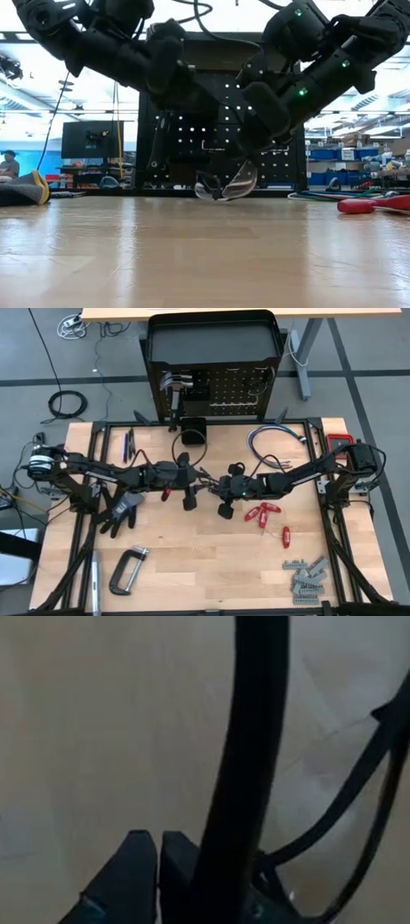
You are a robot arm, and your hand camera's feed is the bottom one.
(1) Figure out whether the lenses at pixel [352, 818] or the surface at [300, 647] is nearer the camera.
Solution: The lenses at pixel [352, 818]
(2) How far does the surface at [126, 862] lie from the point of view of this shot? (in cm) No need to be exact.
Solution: Approx. 9 cm
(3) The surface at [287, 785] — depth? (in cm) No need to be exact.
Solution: Approx. 21 cm
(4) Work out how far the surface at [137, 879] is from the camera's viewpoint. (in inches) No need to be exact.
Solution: Approx. 3 in
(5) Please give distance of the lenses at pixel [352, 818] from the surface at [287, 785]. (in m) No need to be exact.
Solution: Approx. 0.03 m
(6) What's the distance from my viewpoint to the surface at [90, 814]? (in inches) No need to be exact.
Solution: Approx. 7 in
